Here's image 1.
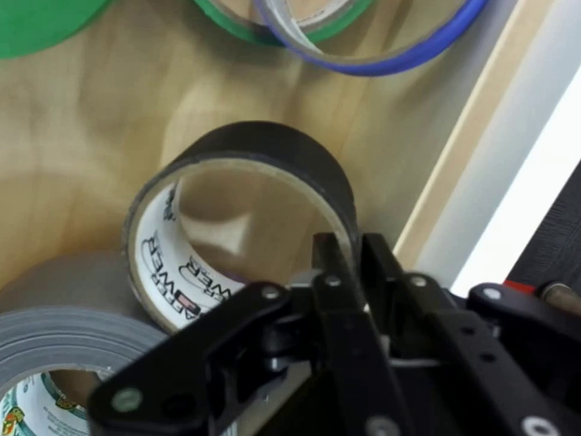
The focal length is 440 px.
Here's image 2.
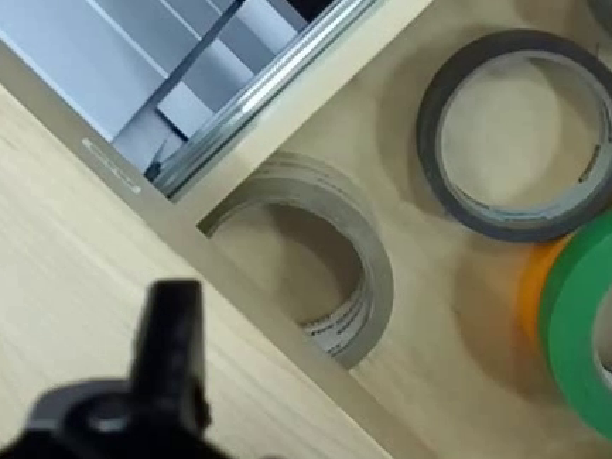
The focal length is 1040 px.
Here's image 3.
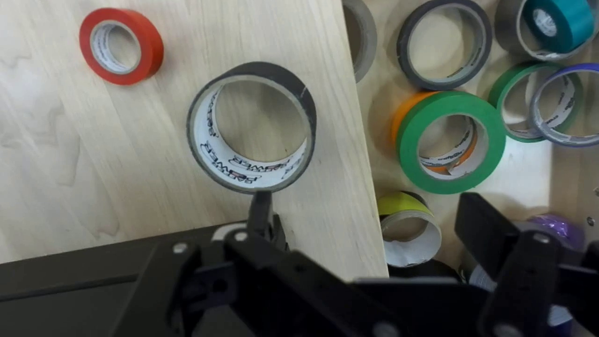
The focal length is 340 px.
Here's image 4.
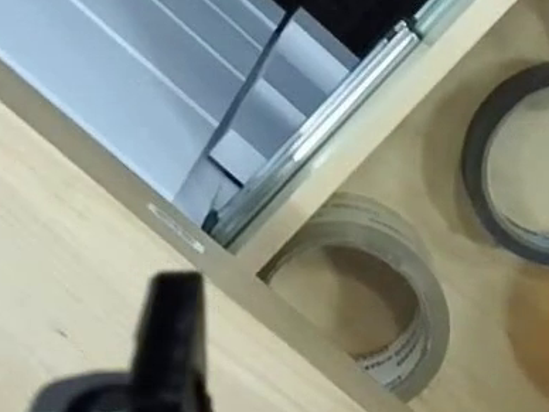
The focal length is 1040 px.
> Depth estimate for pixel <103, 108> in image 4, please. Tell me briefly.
About 0.455 meters from the camera.
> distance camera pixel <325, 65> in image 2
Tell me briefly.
About 0.408 meters.
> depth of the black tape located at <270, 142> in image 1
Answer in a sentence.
I'd say 0.160 meters.
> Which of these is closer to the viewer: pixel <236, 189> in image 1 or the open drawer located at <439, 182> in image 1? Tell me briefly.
The open drawer located at <439, 182> in image 1, I think.
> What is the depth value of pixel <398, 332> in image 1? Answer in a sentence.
That's 0.132 meters.
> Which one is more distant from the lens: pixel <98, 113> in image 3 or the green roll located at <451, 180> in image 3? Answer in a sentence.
The green roll located at <451, 180> in image 3 is further.
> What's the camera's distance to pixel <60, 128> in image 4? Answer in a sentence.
It's about 0.366 meters away.
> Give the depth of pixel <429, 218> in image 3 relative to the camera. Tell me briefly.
Close to 0.413 meters.
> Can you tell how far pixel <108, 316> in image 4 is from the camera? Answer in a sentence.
It's about 0.372 meters away.
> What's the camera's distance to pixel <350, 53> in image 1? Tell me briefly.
0.207 meters.
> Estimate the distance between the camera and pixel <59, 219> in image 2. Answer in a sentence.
I'd estimate 0.344 meters.
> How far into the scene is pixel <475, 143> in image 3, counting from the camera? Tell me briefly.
0.407 meters, roughly.
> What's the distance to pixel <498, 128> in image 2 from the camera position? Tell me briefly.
Looks like 0.487 meters.
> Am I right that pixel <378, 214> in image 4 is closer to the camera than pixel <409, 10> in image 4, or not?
Yes
